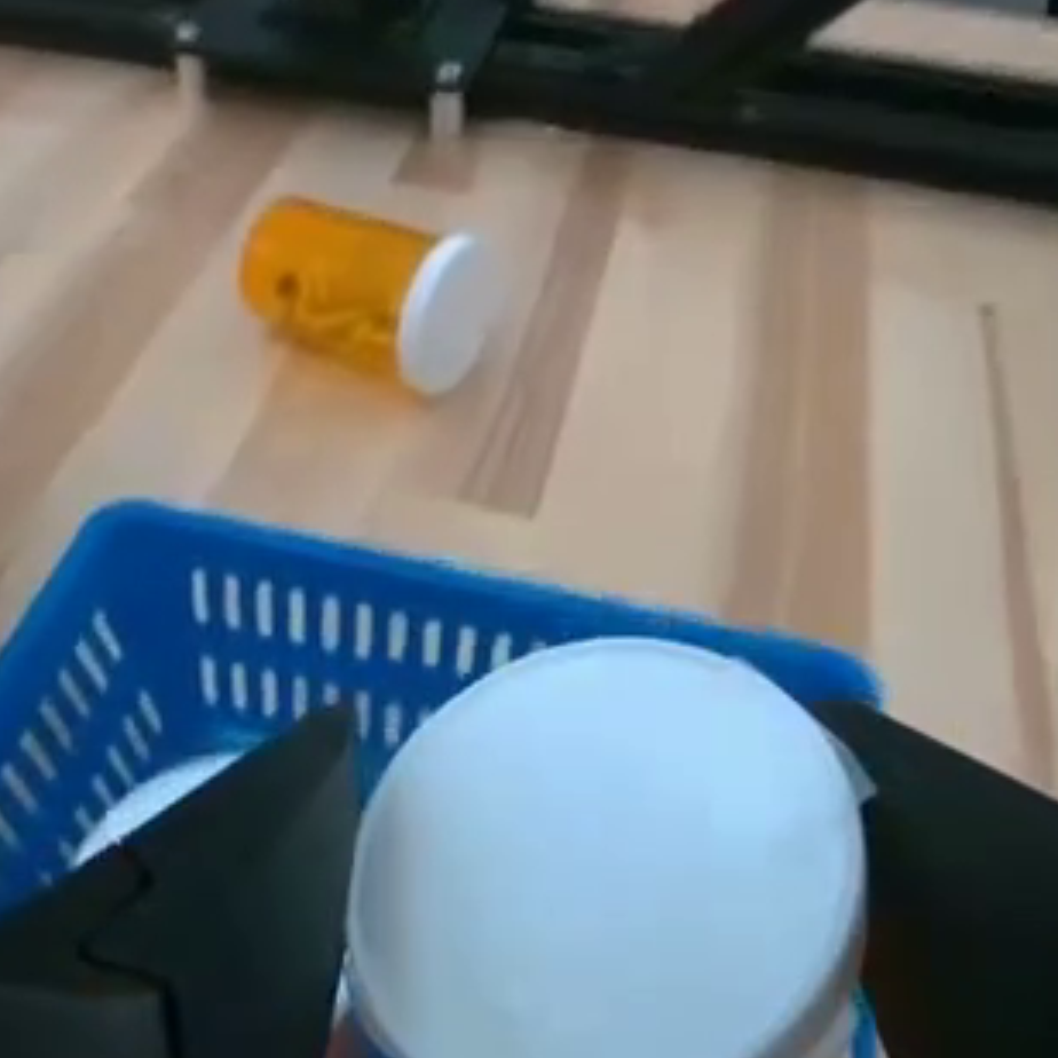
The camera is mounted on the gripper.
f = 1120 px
**Question:** gripper aperture needed for the orange pill bottle seen at (372, 293)?
1) 2.1 centimetres 2) 4.4 centimetres 3) 9.1 centimetres
**Answer:** 2

**Question:** hey which is further back, the white cap seen at (448, 310) or the blue basket seen at (211, 623)
1) the white cap 2) the blue basket
**Answer:** 1

**Question:** Measure longest side of the orange pill bottle seen at (372, 293).
1) 7.9 centimetres 2) 17.5 centimetres 3) 11.7 centimetres 4) 5.3 centimetres
**Answer:** 1

